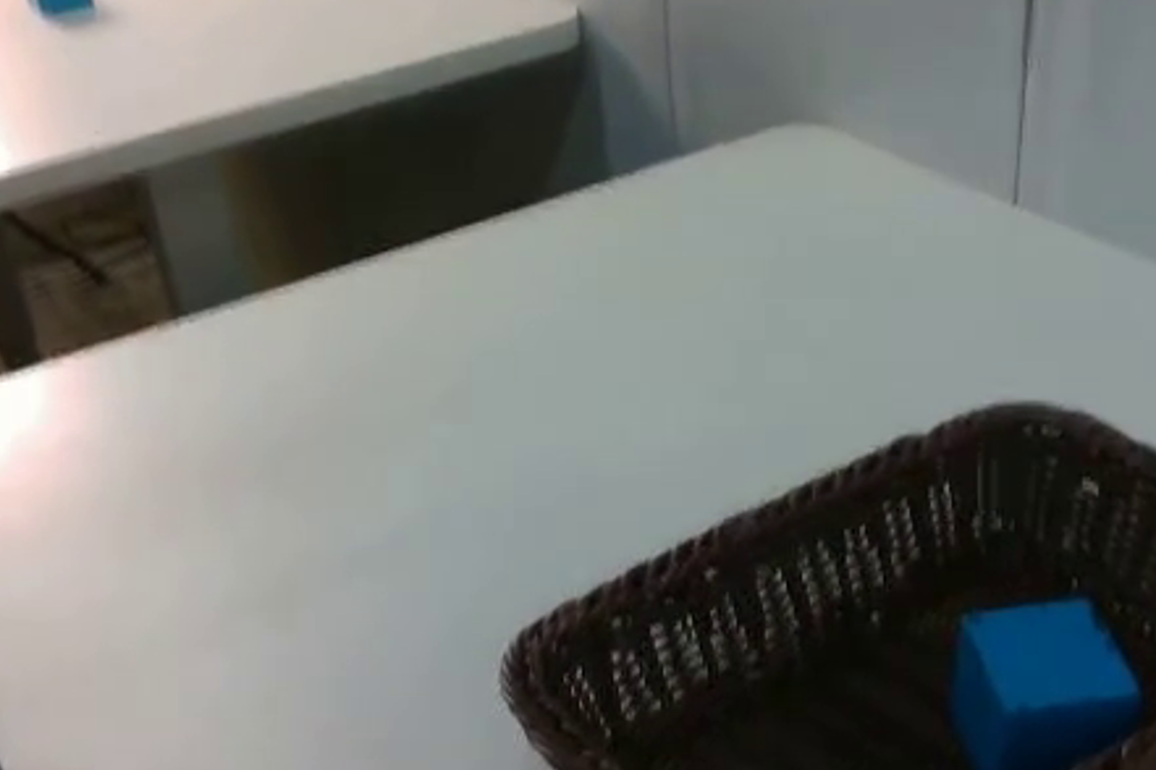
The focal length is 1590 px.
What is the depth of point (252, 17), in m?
1.482
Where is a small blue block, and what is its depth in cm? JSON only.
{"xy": [1044, 697], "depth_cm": 55.1}
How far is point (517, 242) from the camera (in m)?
1.040
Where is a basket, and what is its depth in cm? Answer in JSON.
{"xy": [766, 658], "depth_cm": 64.8}
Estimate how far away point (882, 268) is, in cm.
98.2
